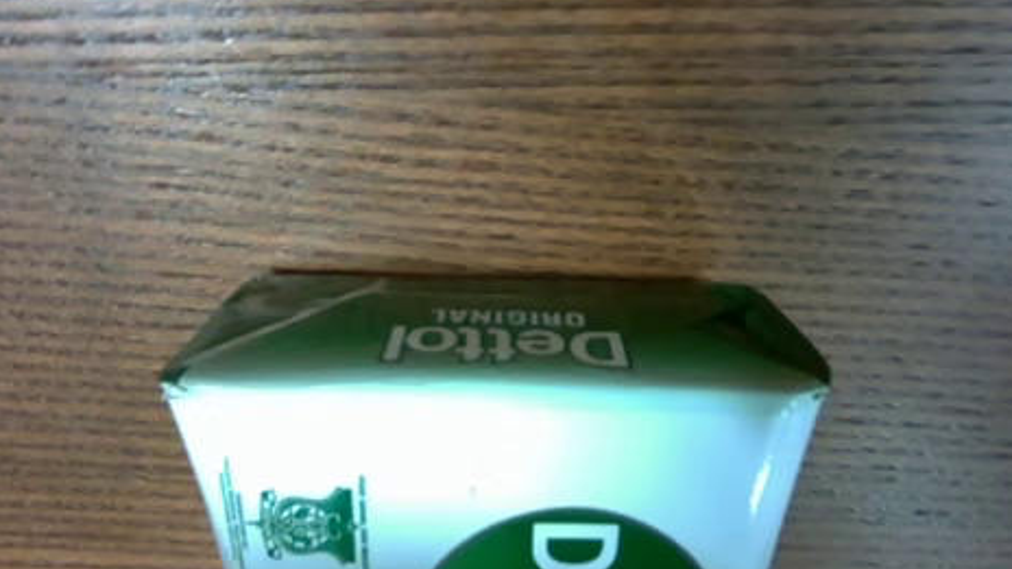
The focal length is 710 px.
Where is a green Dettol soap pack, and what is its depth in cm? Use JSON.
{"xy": [498, 452], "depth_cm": 6.0}
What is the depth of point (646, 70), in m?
0.07
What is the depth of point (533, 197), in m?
0.08
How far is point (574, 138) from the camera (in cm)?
7.6
